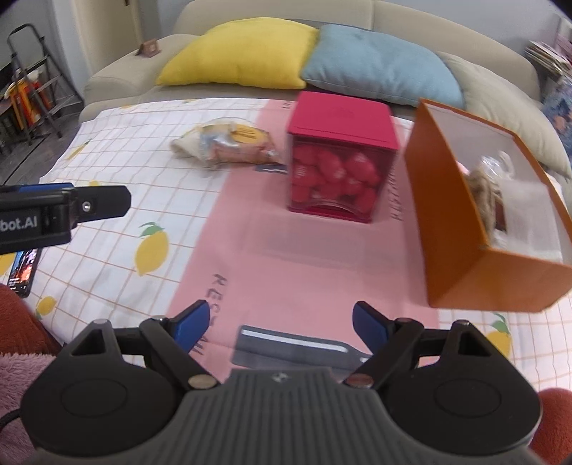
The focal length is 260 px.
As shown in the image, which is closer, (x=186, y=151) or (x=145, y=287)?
(x=145, y=287)

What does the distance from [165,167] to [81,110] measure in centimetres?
232.6

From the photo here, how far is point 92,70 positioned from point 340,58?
8.107ft

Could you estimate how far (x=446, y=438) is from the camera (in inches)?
1.32

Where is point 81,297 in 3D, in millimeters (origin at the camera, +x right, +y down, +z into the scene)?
(-263, 75, 274)

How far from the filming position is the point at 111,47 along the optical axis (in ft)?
5.70

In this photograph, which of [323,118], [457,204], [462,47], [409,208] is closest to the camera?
[457,204]

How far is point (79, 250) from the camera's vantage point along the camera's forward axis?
0.32 m

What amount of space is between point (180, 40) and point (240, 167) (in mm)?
1038

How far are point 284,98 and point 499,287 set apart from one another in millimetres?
577

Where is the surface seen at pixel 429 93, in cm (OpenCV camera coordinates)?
(35.1, -35.1, 50.1)

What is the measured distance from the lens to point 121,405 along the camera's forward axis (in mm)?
42

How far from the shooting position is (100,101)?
0.73 metres

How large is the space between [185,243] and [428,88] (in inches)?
24.54

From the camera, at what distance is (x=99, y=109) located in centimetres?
70.2

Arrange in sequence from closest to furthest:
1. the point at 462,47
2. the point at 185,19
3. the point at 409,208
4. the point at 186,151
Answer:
the point at 409,208
the point at 186,151
the point at 462,47
the point at 185,19

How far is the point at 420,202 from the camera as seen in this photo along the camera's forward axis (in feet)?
1.11

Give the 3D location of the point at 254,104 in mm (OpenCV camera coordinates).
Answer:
(-62, -305, 547)

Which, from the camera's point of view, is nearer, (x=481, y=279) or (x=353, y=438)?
(x=353, y=438)

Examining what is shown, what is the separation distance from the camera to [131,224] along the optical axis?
34.6 centimetres

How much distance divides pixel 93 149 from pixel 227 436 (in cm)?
66.7

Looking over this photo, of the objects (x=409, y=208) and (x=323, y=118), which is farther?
(x=409, y=208)

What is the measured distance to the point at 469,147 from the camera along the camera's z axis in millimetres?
384
